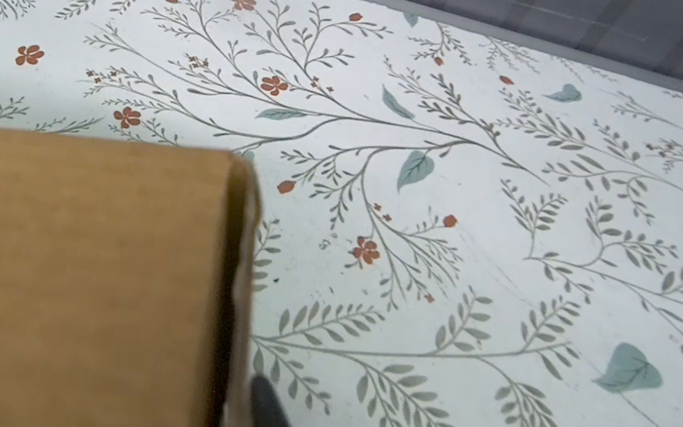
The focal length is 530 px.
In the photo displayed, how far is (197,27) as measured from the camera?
0.32 meters

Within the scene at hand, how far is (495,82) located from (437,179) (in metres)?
0.10

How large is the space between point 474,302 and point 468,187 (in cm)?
6.3

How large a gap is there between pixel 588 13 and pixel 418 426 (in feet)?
1.06

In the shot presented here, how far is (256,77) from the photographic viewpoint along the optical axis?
0.31 metres

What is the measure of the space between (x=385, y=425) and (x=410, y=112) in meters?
0.17

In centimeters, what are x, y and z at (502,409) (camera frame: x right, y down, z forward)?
(5.9, 7.0, 25.2)

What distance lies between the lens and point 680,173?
365 mm

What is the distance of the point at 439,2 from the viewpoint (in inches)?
16.84

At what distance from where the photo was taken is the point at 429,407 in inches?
9.55

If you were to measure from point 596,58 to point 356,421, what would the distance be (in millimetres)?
334

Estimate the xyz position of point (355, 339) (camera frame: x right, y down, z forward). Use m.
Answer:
(0.003, 0.048, 0.247)

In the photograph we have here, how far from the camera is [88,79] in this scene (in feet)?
0.89

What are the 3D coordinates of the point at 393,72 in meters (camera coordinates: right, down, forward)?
(0.031, -0.086, 0.344)

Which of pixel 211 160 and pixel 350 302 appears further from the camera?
pixel 350 302

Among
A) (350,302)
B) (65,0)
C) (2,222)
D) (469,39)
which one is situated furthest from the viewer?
(469,39)

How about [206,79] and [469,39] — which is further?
[469,39]

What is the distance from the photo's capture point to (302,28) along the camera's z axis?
1.129 ft

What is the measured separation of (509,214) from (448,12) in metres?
0.19

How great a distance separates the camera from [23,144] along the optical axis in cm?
7.1

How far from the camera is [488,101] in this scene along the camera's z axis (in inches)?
13.93

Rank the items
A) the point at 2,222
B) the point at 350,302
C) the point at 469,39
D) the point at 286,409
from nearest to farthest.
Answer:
the point at 2,222 < the point at 286,409 < the point at 350,302 < the point at 469,39

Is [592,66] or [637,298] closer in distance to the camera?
[637,298]
